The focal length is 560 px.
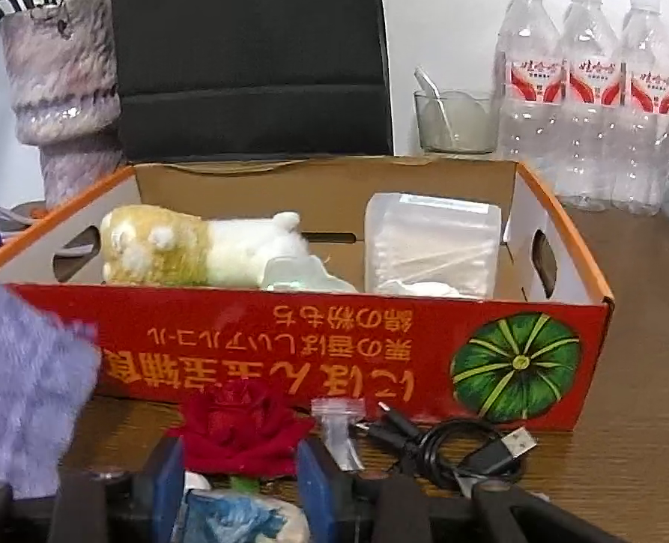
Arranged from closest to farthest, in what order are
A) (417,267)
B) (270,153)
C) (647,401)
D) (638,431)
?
1. (638,431)
2. (647,401)
3. (417,267)
4. (270,153)

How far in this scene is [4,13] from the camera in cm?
49.6

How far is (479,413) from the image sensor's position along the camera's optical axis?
24.3cm

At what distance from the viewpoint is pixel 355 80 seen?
0.448 m

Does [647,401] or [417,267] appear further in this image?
[417,267]

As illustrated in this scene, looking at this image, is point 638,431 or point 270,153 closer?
point 638,431

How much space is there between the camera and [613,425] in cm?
24.6

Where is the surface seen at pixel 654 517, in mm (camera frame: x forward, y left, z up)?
(192, -141, -98)

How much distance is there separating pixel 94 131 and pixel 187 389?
366mm

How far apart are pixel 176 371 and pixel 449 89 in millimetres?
428

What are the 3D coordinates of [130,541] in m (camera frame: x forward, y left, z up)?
(0.080, 0.033, -0.045)

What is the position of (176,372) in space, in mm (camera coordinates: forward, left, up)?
(257, 76, -49)

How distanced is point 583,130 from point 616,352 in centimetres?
27.4

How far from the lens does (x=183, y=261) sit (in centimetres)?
30.6

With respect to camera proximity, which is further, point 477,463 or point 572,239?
point 572,239

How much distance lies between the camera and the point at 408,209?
335mm

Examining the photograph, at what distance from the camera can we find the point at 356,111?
459 millimetres

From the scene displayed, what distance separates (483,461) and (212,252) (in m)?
0.203

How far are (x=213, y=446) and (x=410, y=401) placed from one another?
0.090 metres

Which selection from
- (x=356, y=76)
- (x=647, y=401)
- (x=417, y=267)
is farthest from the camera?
(x=356, y=76)

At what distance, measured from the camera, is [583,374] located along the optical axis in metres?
0.226

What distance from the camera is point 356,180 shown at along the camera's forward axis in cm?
43.2

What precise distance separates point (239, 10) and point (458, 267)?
0.296 m
